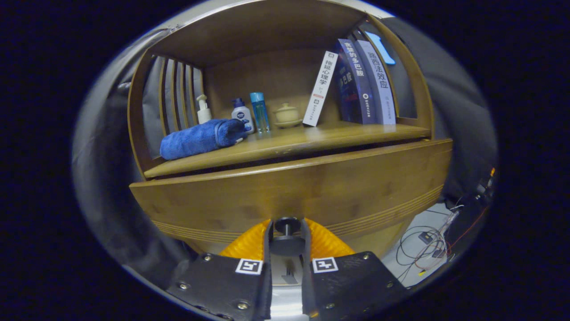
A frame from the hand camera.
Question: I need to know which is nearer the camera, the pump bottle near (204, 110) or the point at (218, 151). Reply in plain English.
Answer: In the comparison between the pump bottle near (204, 110) and the point at (218, 151), the closer to the camera is the point at (218, 151).

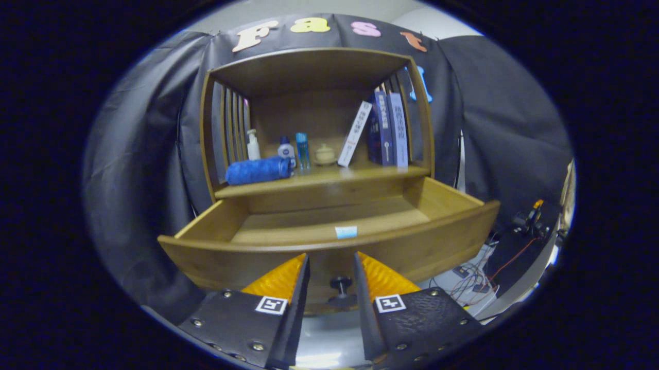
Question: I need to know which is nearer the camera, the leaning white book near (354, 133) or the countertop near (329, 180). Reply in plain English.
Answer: In the comparison between the leaning white book near (354, 133) and the countertop near (329, 180), the closer to the camera is the countertop.

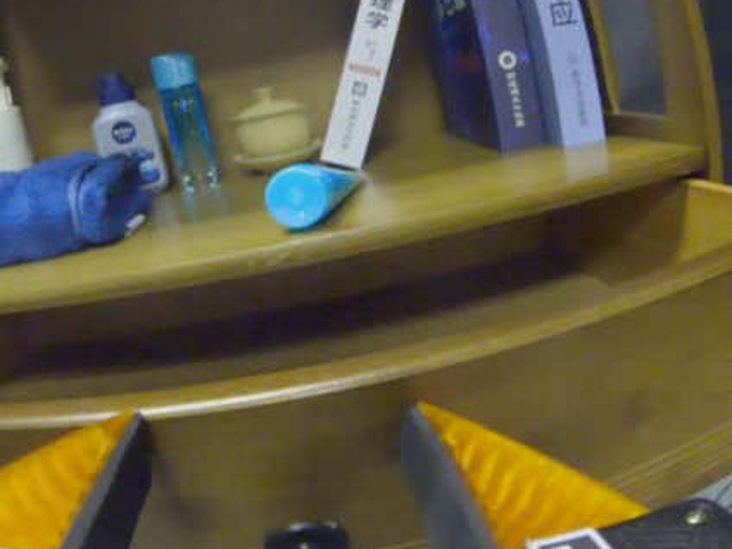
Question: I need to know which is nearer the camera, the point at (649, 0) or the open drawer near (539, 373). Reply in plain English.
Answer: In the comparison between the point at (649, 0) and the open drawer near (539, 373), the closer to the camera is the open drawer near (539, 373).

